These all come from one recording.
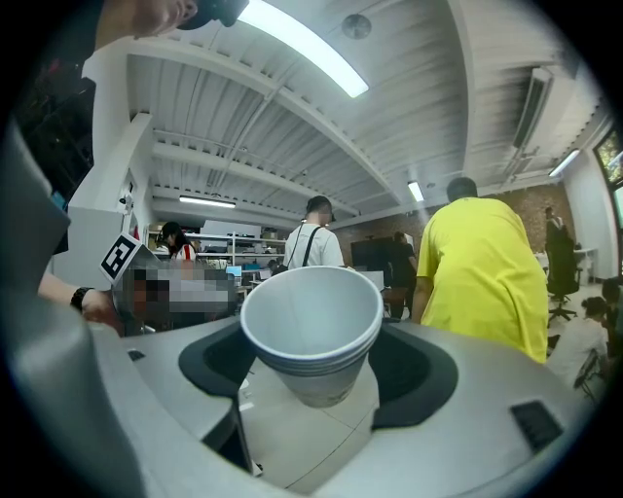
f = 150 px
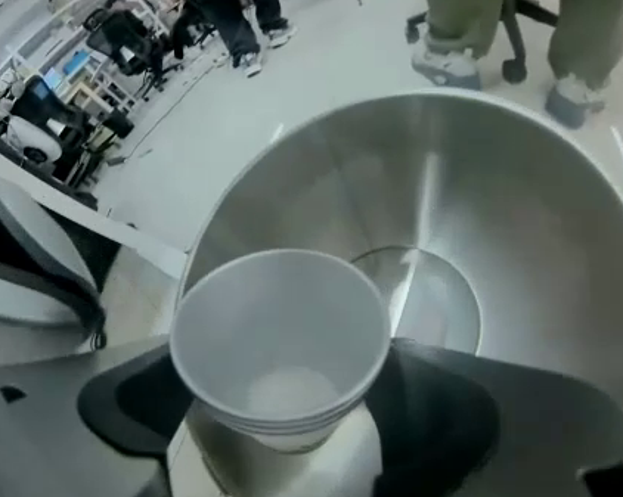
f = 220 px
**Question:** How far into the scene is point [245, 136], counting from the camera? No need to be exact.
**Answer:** 70 cm.

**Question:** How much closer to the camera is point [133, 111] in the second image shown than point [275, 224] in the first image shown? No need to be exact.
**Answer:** 281 cm.

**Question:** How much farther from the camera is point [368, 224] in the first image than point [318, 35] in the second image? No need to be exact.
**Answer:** 393 cm.

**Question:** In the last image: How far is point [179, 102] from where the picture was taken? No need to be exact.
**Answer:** 126 cm.

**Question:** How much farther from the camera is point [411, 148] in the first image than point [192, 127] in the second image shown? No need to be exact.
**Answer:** 98 cm.

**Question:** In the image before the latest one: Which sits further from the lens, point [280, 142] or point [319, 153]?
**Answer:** Point [319, 153].

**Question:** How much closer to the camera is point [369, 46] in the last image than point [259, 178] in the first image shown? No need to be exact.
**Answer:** 184 cm.

